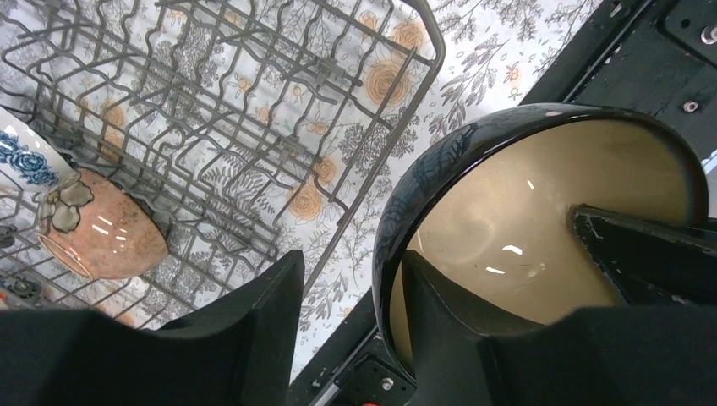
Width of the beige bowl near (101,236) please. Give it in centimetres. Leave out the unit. 10.8
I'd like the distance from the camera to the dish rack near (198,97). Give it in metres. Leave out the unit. 0.378
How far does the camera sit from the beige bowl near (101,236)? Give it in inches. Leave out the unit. 13.3
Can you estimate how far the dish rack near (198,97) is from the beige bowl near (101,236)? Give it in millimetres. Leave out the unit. 165
